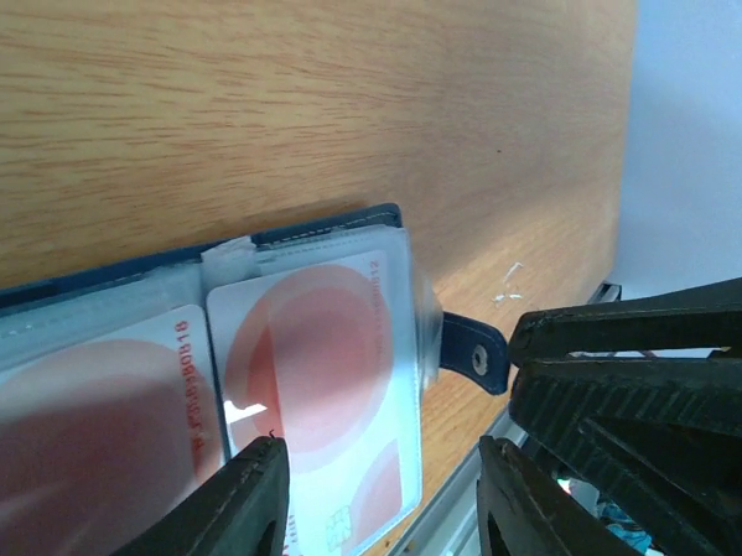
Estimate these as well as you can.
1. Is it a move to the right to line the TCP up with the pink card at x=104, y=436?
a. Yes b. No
b
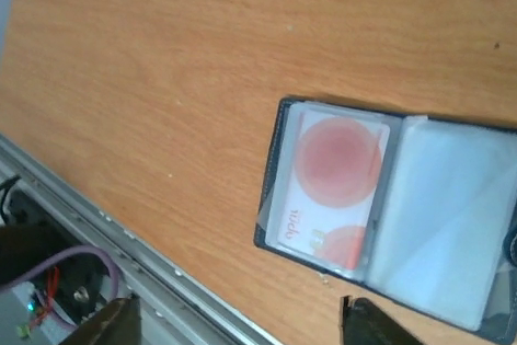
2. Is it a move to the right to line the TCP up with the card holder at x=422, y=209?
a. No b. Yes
b
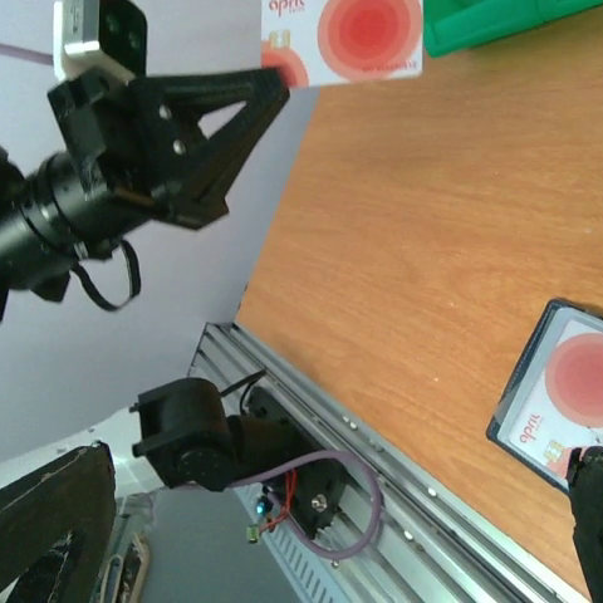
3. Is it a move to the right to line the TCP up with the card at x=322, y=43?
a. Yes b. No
b
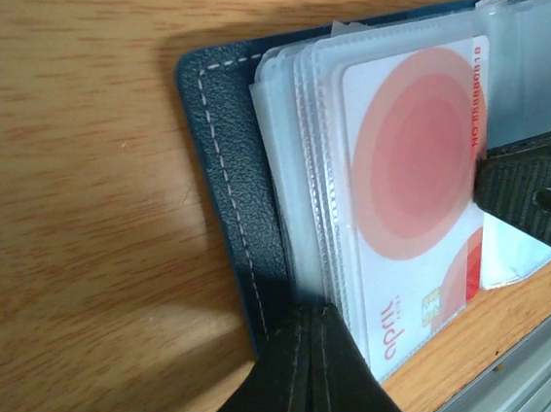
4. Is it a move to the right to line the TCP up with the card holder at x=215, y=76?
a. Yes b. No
b
